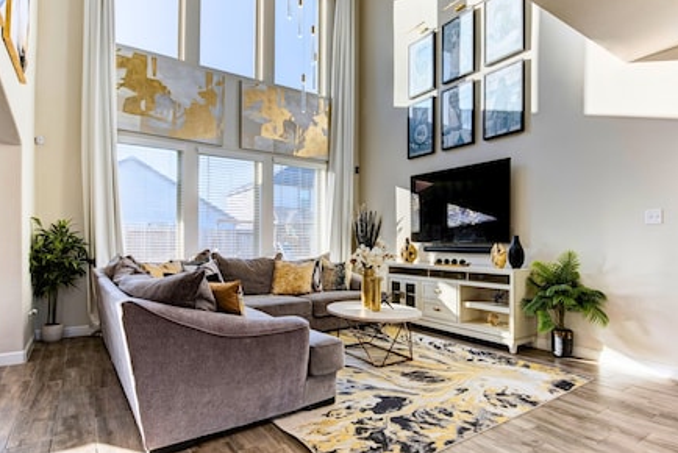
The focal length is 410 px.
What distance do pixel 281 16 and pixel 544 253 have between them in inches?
198

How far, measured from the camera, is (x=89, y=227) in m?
5.01

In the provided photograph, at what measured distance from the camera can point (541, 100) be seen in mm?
4063

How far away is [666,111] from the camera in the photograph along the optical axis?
10.1ft

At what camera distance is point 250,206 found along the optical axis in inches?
237

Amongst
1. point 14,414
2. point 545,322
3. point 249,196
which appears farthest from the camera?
point 249,196

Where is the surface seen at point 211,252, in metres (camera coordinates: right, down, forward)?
(-1.47, 0.32, 5.12)

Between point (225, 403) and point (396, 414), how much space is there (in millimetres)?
979

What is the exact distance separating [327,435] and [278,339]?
1.91 ft

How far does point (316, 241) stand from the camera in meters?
6.59

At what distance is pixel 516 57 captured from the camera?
4345mm

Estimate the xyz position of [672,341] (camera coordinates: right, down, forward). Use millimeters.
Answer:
(2661, 912, 2982)

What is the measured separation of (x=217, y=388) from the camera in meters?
2.24

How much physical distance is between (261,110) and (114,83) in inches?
68.5

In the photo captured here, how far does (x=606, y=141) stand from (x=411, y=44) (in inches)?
129

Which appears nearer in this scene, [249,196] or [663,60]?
[663,60]

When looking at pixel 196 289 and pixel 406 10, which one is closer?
pixel 196 289

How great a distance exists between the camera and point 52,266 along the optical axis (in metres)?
4.64

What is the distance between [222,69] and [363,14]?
2650 mm

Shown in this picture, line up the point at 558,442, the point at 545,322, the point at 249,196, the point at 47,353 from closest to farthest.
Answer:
the point at 558,442, the point at 545,322, the point at 47,353, the point at 249,196

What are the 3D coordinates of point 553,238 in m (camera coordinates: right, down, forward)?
(2.15, 0.12, 3.89)

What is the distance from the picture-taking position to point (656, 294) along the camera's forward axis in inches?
122

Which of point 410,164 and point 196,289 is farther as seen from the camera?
point 410,164
